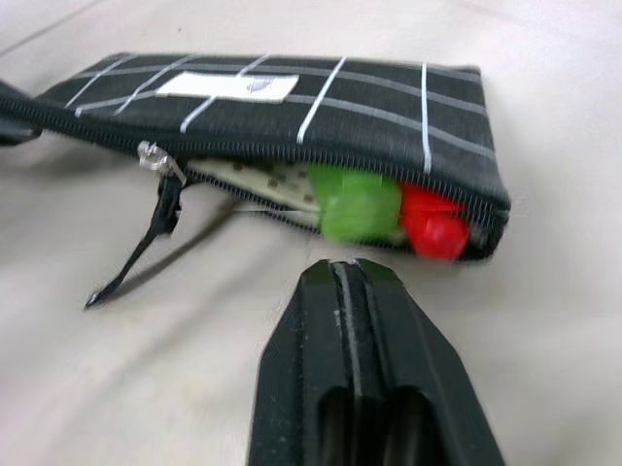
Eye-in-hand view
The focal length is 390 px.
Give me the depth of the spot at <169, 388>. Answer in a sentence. The spot at <169, 388> appears at a camera distance of 15.1 centimeters.
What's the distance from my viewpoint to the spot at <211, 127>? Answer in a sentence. The distance between the lens and the spot at <211, 127> is 12.6 centimeters.
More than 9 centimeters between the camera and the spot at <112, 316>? yes
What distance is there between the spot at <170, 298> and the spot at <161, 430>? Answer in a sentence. The straight-line distance between the spot at <170, 298> and the spot at <161, 430> is 5.3 centimeters.
